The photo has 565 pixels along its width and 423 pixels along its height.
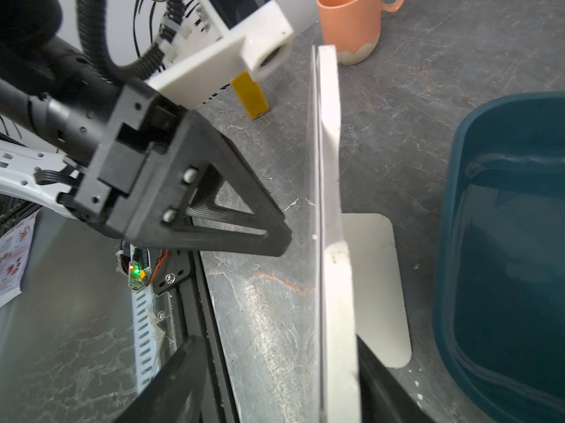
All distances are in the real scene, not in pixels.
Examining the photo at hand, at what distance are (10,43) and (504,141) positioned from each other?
0.383 metres

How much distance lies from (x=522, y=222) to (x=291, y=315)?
25.0 cm

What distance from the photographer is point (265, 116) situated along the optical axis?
16.98 inches

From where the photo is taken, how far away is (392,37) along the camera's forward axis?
403 millimetres

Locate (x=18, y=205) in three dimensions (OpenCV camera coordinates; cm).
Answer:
(-73.8, -1.6, 62.3)

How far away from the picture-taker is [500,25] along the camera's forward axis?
0.343 m

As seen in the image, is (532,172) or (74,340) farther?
(74,340)

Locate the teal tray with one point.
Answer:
[453,256]

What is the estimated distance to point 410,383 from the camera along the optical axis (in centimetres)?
22.3

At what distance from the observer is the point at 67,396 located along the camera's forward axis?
332 millimetres

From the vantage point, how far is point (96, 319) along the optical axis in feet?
1.215

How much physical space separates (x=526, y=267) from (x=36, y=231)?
2.875 feet

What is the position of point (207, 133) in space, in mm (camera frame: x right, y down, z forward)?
(-35, -34, 109)

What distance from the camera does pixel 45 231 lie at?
52.9 cm

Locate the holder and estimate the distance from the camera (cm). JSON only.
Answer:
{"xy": [331, 145], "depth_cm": 9.4}

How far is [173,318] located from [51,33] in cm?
31.3

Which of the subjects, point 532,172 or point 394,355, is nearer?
point 394,355

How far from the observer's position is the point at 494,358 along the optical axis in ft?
0.685

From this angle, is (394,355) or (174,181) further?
(394,355)
